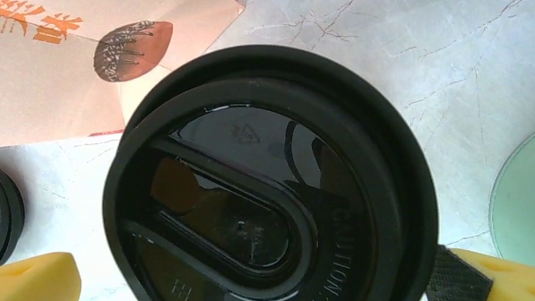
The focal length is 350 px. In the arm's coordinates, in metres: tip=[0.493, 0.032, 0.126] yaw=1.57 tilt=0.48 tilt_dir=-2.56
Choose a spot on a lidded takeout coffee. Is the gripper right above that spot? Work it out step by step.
Lidded takeout coffee: at (270, 199)
Spot straight below the gripper: (253, 269)
Gap right in the image ~ 0.006 m
Gap up in the image ~ 0.021 m
Image right, in the arm's axes = (cos(yaw), sin(yaw)) = (cos(1.57), sin(1.57)) = (0.001, 1.000)
Image up, in the arm's axes = (-sin(yaw), cos(yaw)) = (-1.000, 0.001)
Move = gap right * image right + gap up * image up = 0.006 * (0.001, 1.000) + 0.021 * (-1.000, 0.001) = (-0.021, 0.006) m
Goal = tip + move = (0.493, 0.032) + (-0.021, 0.006) = (0.472, 0.038) m
Length of the move = sqrt((-0.021)**2 + 0.006**2) = 0.022 m
Lined up (within 0.02 m)? 0.022 >= 0.02, so no
